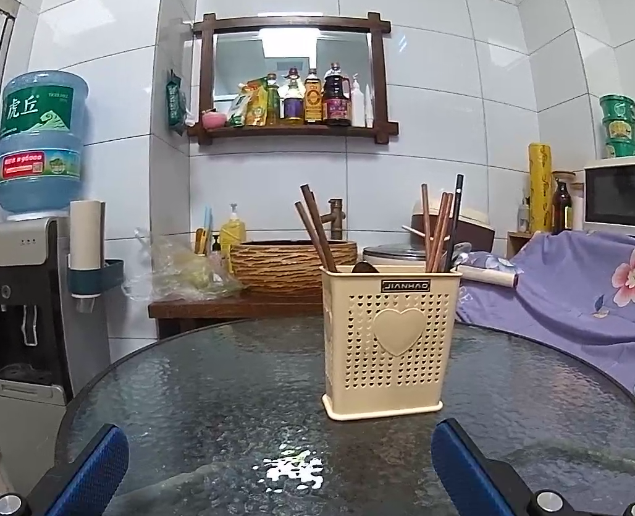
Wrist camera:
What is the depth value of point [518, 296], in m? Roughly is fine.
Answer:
Around 0.93 meters
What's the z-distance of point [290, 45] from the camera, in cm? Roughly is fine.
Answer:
Around 138 centimeters
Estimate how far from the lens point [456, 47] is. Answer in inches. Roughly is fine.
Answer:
Around 55 inches
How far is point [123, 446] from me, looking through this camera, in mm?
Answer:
Around 93 millimeters
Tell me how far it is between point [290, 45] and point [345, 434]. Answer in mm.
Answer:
Around 1474 millimeters
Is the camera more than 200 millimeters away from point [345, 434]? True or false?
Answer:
True
